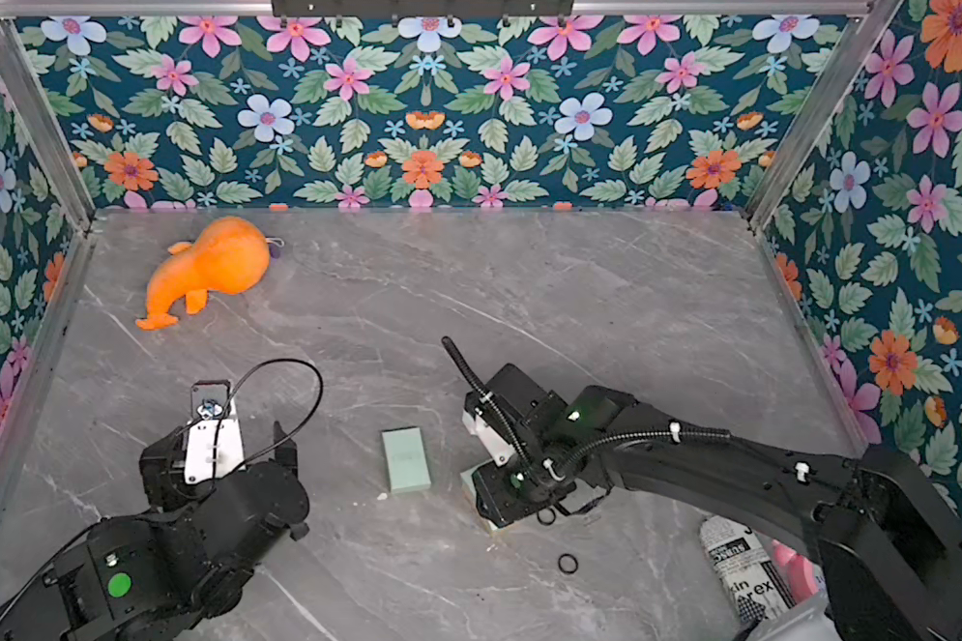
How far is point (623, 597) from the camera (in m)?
0.834
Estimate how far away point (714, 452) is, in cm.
53.6
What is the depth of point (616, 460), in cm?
58.7
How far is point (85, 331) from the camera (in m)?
1.084
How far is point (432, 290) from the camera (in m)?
1.125
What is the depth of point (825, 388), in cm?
106.9
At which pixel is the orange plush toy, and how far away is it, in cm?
(229, 256), 108.2 cm
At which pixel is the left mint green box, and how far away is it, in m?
(404, 453), 0.920 m
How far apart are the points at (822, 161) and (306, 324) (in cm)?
84.0
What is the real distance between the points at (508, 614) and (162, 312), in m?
0.638
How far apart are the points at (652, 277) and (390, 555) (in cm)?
61.2
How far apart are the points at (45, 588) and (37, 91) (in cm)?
82.1
